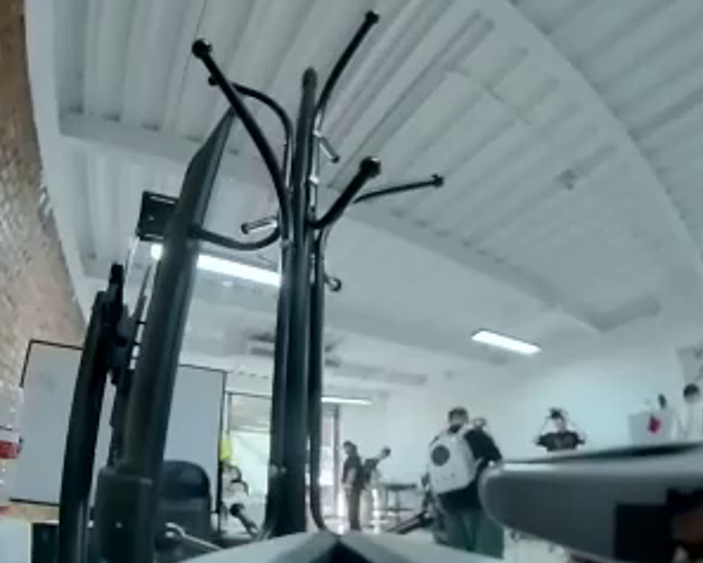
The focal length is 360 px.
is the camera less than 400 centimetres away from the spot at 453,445 yes
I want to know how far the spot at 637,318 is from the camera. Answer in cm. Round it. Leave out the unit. 345
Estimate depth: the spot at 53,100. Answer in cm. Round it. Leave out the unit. 125
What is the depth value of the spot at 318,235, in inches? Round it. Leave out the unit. 15
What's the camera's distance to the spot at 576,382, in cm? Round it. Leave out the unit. 373
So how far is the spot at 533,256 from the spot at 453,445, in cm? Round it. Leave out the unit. 171
